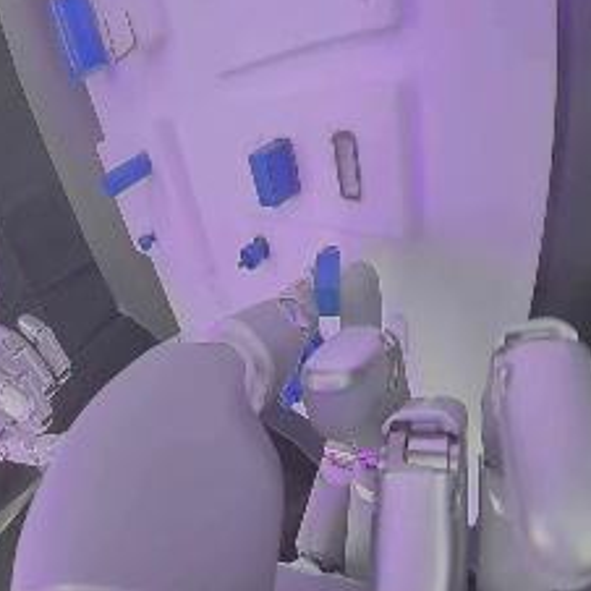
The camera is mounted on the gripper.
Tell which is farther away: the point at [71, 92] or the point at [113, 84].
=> The point at [71, 92] is further away.
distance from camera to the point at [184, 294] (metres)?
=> The point at [184, 294] sits about 0.385 m away.
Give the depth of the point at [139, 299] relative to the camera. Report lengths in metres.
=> Roughly 0.566 m.
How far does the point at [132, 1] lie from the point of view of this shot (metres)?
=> I'd say 0.174 m.
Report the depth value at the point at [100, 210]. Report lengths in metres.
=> It's roughly 0.492 m from the lens.
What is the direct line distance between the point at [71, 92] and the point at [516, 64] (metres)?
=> Around 0.455 m, point to point.
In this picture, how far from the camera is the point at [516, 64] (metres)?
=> I'd estimate 0.090 m.
